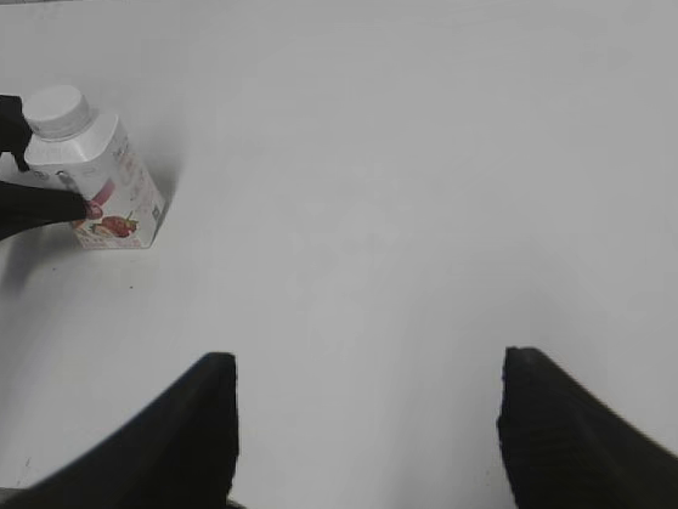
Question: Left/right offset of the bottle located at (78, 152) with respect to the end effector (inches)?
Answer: I'd say 7.2 in left.

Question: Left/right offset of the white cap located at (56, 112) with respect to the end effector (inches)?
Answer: I'd say 7.5 in left.

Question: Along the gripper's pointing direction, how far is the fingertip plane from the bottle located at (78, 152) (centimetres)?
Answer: 28.7 cm.

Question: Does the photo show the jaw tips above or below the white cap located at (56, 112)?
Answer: The jaw tips appear below the white cap located at (56, 112) in the photo.

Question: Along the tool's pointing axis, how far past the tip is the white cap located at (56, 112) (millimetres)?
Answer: Still 286 mm.

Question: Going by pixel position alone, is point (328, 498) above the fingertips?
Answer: No.

